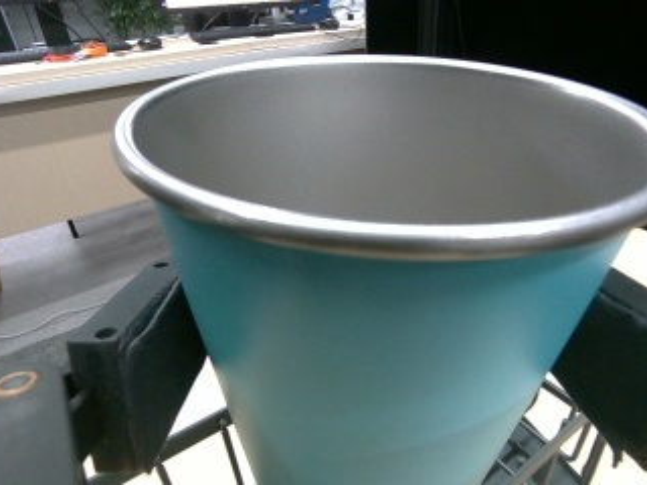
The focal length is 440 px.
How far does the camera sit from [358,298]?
0.047 meters

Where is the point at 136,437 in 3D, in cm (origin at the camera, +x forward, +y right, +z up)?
(6.9, -2.9, -3.1)

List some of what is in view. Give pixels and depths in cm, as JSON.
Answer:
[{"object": "teal cup", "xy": [393, 334], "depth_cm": 5.0}]

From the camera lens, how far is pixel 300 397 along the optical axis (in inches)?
2.41

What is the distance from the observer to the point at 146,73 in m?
1.317

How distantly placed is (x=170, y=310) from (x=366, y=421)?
4.1 cm

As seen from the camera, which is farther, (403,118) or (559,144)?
(403,118)

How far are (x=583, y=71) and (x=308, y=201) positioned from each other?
1.071 meters

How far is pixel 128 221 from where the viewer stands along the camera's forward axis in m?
2.137

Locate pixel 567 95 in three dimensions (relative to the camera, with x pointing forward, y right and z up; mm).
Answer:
(83, 47, 28)

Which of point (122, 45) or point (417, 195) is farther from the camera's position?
point (122, 45)

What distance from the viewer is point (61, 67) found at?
1256 millimetres

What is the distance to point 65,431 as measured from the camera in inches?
2.09

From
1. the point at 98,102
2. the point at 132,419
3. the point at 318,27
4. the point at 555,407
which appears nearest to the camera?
the point at 132,419

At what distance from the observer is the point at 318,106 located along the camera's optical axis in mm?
106

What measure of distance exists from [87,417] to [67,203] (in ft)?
5.085

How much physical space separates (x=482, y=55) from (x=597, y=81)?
33.1 cm

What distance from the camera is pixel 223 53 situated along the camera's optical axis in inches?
56.04
